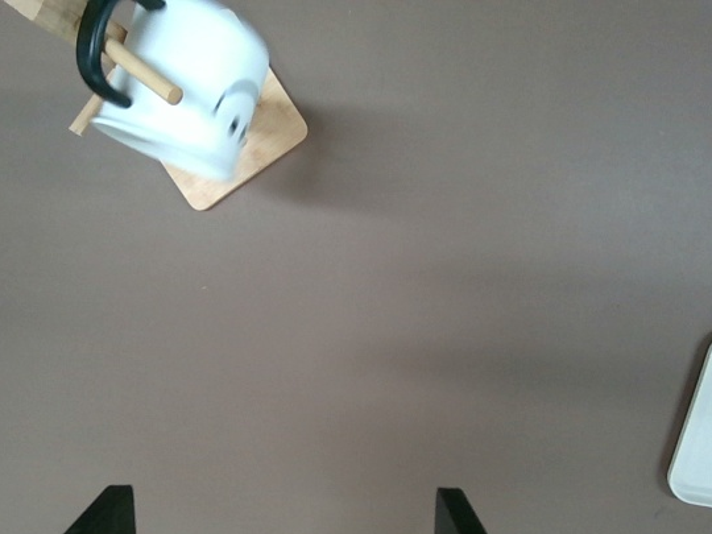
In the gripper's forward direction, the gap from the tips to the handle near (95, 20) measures 11.5 centimeters.
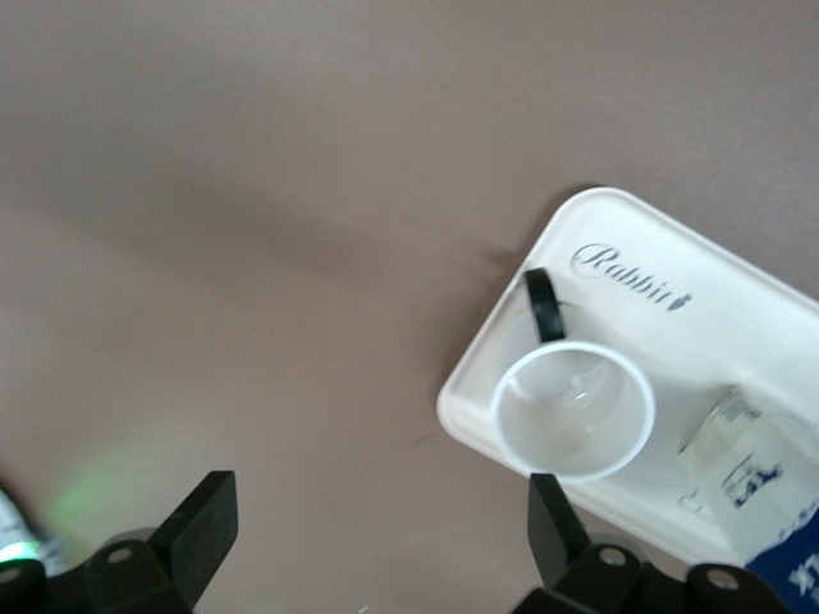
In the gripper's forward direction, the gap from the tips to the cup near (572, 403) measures 21.5 centimeters.
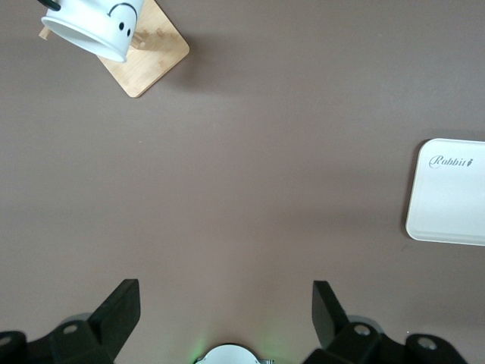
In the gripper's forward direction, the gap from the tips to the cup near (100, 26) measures 18.0 centimeters.
